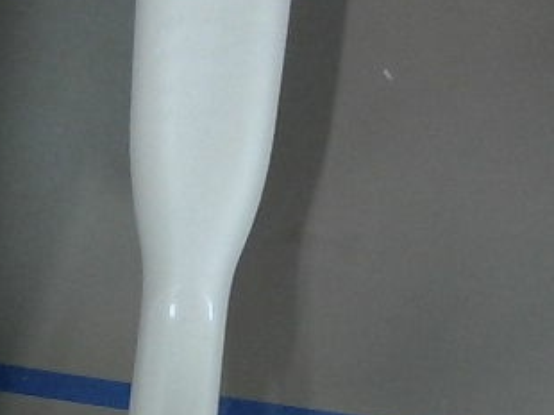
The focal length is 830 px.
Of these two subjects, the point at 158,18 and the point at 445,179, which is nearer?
the point at 158,18

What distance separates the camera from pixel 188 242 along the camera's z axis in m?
0.21

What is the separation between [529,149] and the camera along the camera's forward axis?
0.28 meters

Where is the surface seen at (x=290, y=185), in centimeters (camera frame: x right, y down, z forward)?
(0.4, -0.7, 27.1)

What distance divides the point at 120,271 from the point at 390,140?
9.7 cm

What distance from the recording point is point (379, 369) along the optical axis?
28.1 centimetres

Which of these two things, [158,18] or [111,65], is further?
[111,65]

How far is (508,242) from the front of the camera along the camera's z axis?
0.28 meters

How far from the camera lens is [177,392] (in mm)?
209

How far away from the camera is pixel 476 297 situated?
28.1cm

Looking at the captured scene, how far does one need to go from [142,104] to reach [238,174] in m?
0.03

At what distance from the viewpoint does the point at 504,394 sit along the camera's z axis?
28.5cm

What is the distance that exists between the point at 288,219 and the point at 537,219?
0.265 feet

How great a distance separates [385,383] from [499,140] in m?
0.09

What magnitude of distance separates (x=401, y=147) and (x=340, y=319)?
59 millimetres

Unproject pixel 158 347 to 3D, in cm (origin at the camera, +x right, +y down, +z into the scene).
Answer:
(-3.0, 3.6, 20.9)

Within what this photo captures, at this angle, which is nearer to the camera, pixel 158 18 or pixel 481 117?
pixel 158 18

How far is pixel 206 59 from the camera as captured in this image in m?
0.21

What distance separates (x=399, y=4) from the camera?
26.8cm

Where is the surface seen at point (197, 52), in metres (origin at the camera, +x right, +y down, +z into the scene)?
(-0.019, -0.037, 0.206)

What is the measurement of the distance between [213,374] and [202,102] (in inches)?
2.73
